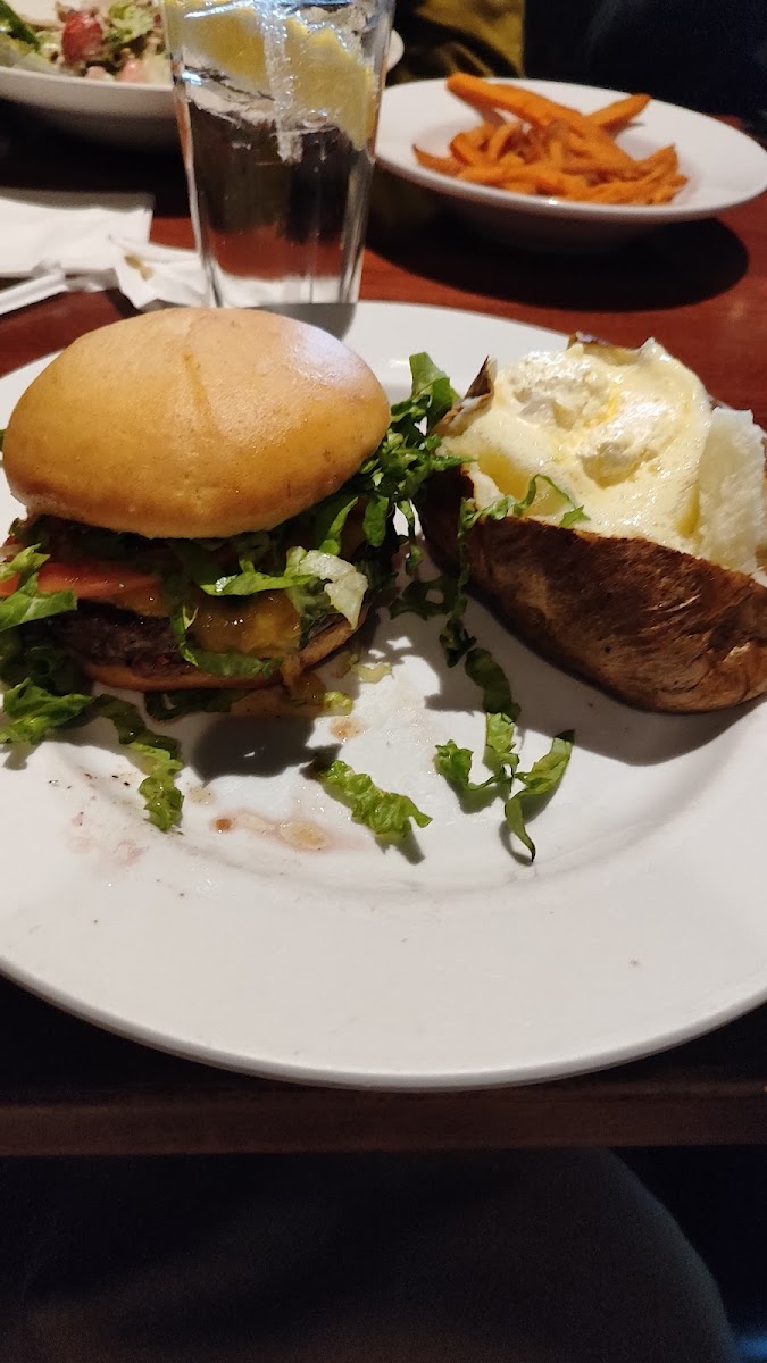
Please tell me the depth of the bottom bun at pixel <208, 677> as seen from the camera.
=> Approximately 14.7 inches.
